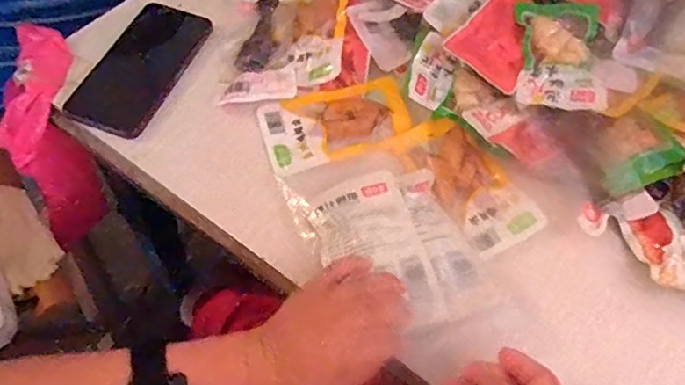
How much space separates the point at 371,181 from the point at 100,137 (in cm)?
25.0

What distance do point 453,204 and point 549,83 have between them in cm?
14.5

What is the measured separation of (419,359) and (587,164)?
0.792ft

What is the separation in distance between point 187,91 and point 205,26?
0.087m

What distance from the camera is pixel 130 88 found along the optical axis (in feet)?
1.717

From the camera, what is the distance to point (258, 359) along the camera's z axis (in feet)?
1.211

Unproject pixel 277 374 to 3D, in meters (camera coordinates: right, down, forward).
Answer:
(-0.044, 0.123, 0.370)

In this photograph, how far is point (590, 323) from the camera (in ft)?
1.429

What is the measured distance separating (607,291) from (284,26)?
1.292ft

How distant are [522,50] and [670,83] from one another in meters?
0.139

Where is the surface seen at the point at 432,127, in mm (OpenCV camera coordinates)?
(86, -63, 521)

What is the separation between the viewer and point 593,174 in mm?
487

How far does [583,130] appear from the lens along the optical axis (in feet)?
1.636

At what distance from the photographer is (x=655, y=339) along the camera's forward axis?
0.436 meters

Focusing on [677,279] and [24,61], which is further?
[24,61]

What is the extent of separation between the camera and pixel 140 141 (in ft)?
1.633

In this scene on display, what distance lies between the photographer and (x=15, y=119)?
50.6 cm

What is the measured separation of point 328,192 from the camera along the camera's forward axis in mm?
473

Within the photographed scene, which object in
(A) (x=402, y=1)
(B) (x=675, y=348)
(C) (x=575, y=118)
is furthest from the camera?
(A) (x=402, y=1)

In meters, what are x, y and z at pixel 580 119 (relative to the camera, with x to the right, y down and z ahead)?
(0.218, -0.066, 0.500)

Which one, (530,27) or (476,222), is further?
(530,27)

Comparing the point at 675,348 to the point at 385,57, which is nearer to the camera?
the point at 675,348

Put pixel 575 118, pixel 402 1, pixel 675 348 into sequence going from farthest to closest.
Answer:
pixel 402 1 → pixel 575 118 → pixel 675 348
